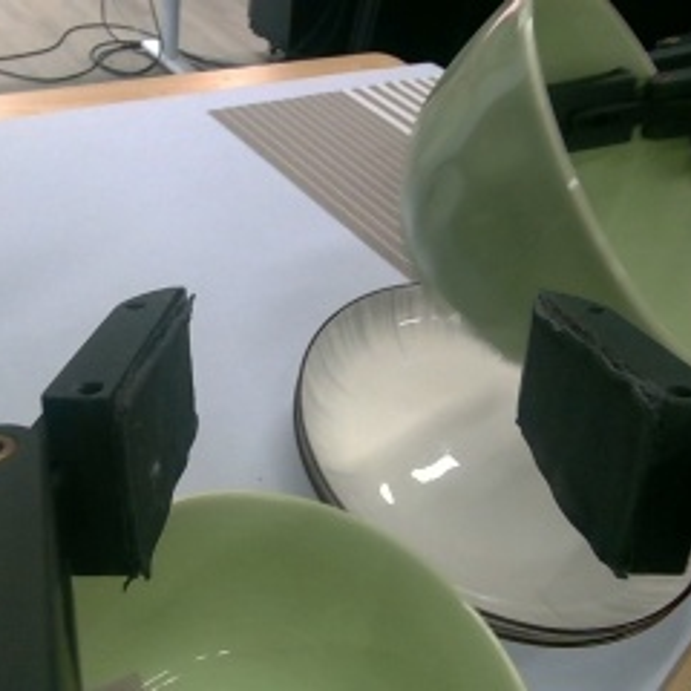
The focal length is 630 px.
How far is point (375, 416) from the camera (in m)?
0.29
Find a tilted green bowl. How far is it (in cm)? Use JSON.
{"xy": [559, 188], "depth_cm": 14.0}
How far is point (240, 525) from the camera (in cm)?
17.8
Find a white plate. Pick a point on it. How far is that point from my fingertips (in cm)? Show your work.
Where the fingertips would meet: pixel (371, 386), depth ≈ 11.4 cm
White plate: pixel (416, 433), depth ≈ 29.1 cm
Forward = object depth - fingertip depth = 29.1 - 11.4 = 17.7 cm
Right of the fingertips ≈ 3.6 cm
Down from the fingertips ≈ 3.4 cm
Total distance = sqrt(forward^2 + right^2 + down^2) = sqrt(17.7^2 + 3.6^2 + 3.4^2) = 18.4 cm
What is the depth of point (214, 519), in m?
0.17
